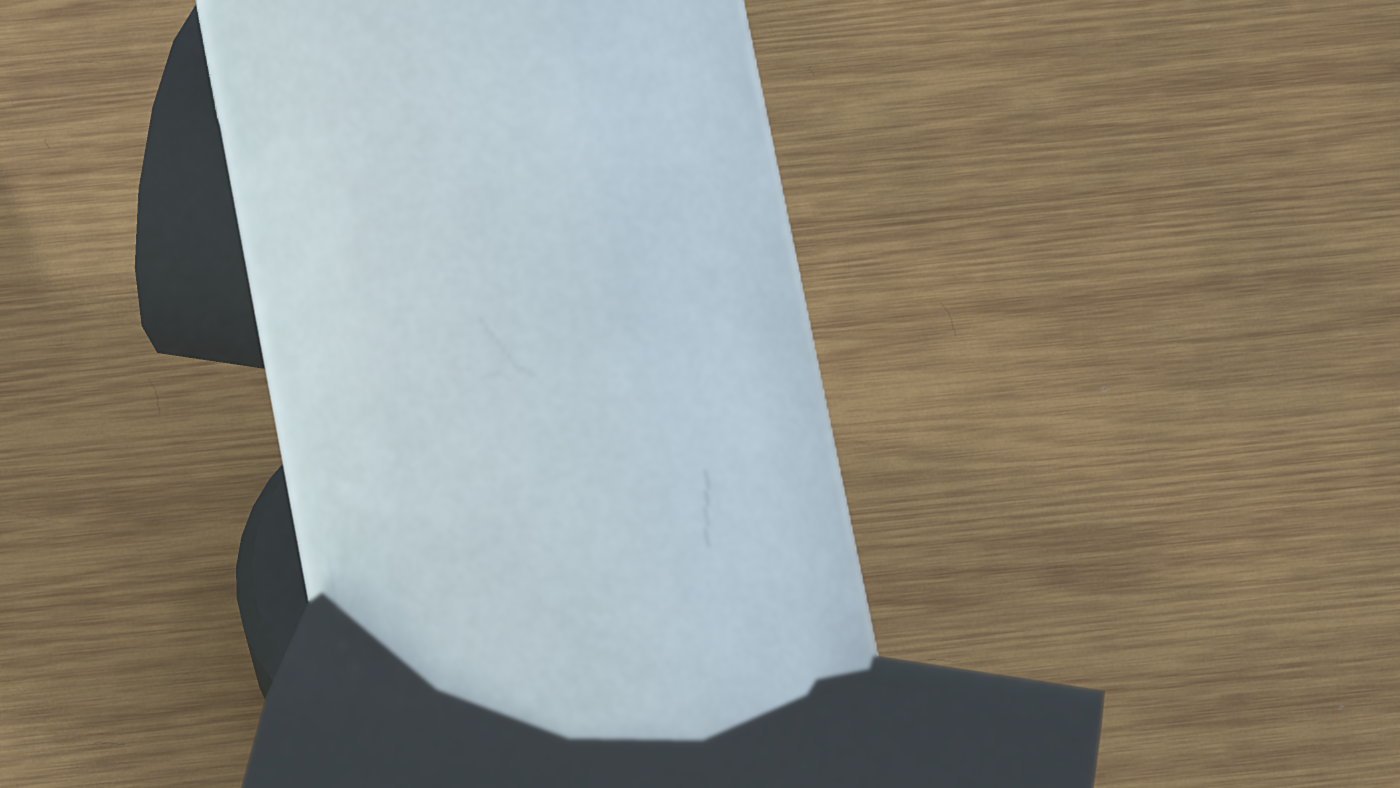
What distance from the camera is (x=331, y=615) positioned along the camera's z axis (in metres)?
0.365

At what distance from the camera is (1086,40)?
970 millimetres

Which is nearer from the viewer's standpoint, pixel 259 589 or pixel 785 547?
pixel 785 547

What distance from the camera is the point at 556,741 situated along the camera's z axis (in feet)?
1.153

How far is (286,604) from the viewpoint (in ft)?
2.819

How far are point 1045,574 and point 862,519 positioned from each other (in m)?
0.042

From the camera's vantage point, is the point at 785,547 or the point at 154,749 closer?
the point at 785,547

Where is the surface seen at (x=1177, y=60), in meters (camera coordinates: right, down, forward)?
(0.112, -0.078, 0.967)

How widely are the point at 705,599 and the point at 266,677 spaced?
514mm

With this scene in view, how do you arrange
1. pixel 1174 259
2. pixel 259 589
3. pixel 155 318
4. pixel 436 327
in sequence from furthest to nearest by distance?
1. pixel 1174 259
2. pixel 259 589
3. pixel 155 318
4. pixel 436 327

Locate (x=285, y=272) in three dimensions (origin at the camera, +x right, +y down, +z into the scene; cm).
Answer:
(-3.7, -1.1, 36.9)

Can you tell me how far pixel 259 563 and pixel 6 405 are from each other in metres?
0.096

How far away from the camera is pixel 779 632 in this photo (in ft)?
1.178

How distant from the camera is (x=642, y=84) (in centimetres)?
36.5

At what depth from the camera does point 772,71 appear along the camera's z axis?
969mm

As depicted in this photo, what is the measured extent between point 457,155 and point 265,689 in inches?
20.55

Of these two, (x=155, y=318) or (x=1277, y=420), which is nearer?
(x=155, y=318)

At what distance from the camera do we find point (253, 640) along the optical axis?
85.9 cm

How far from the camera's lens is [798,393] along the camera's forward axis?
37.0 centimetres

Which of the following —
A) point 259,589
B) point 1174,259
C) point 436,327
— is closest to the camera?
point 436,327

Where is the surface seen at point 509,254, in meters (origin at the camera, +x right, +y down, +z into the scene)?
(-0.017, -0.012, 0.358)

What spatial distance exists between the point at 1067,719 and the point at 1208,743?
0.525 meters
